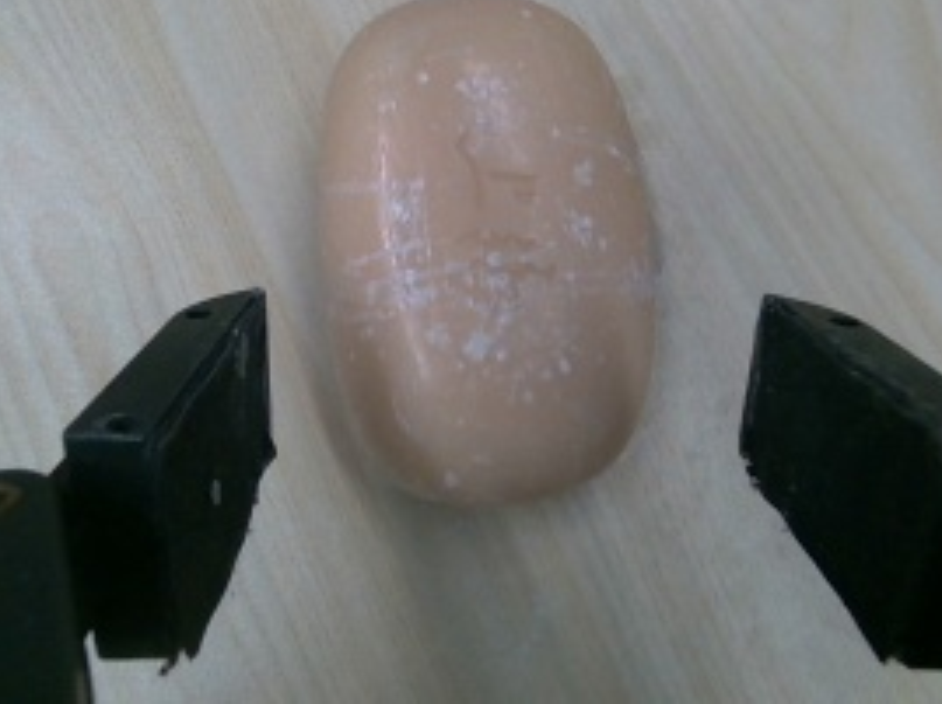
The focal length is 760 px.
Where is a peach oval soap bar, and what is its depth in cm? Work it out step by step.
Position in the image: (488, 257)
Edges: (322, 259), (650, 234)
Apparent span = sqrt((650 - 322)^2 + (259 - 234)^2) = 329 px
True span ≈ 5.7 cm
Depth = focal length * true span / apparent span = 760 * 5.7 / 329 = 13.2 cm
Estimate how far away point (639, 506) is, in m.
0.146
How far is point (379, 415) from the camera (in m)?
0.126
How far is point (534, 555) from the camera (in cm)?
14.3
